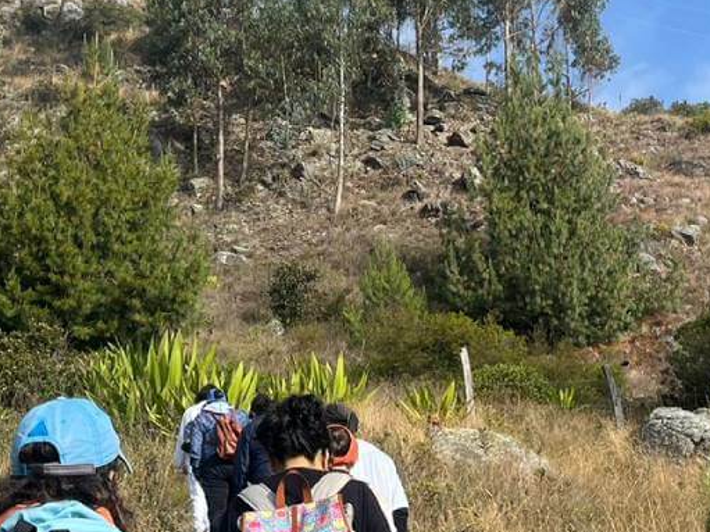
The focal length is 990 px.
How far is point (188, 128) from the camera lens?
124ft

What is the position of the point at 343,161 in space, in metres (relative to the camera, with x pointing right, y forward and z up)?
(-0.42, 34.27, 3.53)

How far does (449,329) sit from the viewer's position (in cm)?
1898

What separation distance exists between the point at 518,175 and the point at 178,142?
17432 millimetres

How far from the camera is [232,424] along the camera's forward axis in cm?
553

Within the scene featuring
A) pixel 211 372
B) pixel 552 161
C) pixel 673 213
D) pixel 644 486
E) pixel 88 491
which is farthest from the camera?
pixel 673 213

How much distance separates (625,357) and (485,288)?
3.51 meters

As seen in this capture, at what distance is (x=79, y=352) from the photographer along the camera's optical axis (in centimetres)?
1748

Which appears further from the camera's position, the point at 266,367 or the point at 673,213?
the point at 673,213

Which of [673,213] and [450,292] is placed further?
[673,213]

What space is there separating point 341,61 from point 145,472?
27.8m

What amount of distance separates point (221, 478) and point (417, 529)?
155 centimetres

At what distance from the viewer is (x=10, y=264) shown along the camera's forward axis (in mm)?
18215

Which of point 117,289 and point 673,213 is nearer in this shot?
point 117,289

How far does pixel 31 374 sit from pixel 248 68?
24154mm

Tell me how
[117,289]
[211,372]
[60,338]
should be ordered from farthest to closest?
1. [117,289]
2. [60,338]
3. [211,372]

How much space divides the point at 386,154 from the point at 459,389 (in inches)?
843

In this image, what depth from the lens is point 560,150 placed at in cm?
2393

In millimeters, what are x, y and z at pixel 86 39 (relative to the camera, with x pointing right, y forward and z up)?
(-12251, 45292, 10269)

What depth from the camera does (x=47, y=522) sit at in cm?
162

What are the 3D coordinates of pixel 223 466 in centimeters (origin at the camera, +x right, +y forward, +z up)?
(-75, 554, -114)

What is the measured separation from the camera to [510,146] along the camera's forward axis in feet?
80.2

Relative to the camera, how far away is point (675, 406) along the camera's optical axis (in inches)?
669
